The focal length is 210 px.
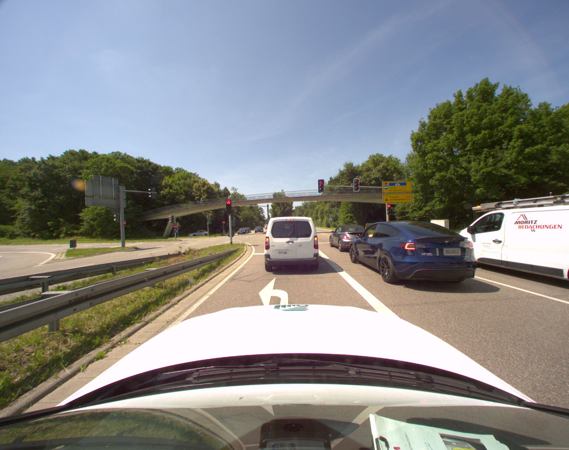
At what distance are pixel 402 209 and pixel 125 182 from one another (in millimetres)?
55776

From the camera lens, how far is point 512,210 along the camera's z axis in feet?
19.3

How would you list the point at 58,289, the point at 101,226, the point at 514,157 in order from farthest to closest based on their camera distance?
the point at 101,226, the point at 514,157, the point at 58,289

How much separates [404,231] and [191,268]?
579 cm

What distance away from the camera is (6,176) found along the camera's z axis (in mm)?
53319

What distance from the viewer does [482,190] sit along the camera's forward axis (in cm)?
1793

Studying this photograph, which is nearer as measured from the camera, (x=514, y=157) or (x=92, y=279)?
(x=92, y=279)

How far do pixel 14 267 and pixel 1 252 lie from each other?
2084cm

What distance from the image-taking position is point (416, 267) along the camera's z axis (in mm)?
4740

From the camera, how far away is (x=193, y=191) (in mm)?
58590

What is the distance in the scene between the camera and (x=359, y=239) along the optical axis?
7697mm

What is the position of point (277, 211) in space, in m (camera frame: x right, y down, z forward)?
(-2.52, -2.74, 47.21)

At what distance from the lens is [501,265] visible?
6170 mm

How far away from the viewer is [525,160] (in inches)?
647

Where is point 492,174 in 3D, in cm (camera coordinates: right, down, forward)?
(1650, -391, 1721)

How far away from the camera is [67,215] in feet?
152

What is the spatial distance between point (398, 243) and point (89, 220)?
58386 millimetres

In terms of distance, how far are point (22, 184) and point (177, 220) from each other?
35045mm

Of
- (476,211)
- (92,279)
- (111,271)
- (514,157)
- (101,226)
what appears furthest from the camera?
(101,226)

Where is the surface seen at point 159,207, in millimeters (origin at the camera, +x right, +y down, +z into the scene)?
(-32911, -3967, 54108)

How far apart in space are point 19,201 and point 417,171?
81.8 m

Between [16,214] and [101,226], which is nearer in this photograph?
[101,226]
